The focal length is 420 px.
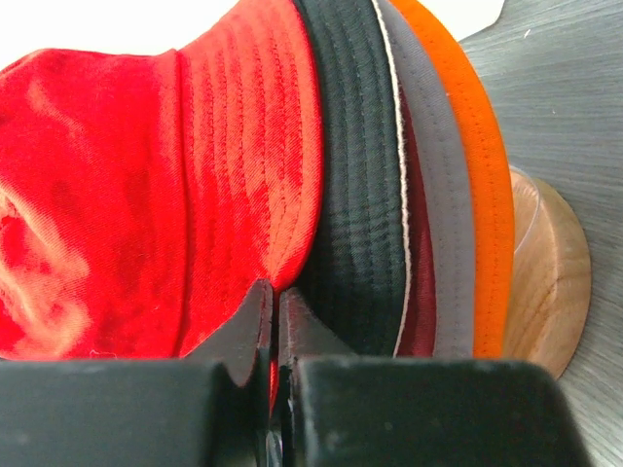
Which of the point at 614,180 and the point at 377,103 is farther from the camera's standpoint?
the point at 614,180

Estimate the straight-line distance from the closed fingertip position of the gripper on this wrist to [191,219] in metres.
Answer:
0.040

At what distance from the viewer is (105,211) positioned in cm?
14.8

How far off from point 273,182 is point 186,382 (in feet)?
0.372

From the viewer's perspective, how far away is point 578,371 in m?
0.201

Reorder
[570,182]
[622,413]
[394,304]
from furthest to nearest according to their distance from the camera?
[570,182]
[622,413]
[394,304]

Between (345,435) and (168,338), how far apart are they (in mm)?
136

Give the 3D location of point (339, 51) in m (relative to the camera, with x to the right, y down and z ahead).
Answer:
(0.009, -0.060, 0.140)

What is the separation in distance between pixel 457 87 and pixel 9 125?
0.537 feet

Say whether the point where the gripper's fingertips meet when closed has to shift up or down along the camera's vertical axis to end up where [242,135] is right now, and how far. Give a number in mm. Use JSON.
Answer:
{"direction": "up", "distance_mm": 54}

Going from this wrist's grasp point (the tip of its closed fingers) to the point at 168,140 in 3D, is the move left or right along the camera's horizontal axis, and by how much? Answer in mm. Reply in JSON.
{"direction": "left", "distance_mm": 41}

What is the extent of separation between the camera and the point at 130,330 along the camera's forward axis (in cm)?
15.1

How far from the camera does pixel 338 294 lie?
5.22 inches

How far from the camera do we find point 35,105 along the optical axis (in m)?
0.154

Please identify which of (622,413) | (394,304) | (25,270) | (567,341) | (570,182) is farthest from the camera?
(570,182)

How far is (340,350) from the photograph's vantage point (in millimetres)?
85

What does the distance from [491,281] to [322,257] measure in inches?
2.16

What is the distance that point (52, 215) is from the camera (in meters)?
0.143

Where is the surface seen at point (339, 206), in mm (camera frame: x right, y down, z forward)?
(8, -8, 132)

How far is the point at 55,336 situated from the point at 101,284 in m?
0.032

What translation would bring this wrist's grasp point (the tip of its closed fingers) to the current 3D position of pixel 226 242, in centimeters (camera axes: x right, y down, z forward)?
(-1.8, -1.7, 0.0)

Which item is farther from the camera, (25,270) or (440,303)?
(25,270)

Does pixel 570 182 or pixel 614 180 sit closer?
pixel 614 180

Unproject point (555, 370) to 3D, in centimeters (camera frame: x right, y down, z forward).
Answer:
(11.5, 6.5, 20.5)

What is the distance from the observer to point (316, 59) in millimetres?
142

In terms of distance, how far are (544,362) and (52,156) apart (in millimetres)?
230

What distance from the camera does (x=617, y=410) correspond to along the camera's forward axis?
0.182 meters
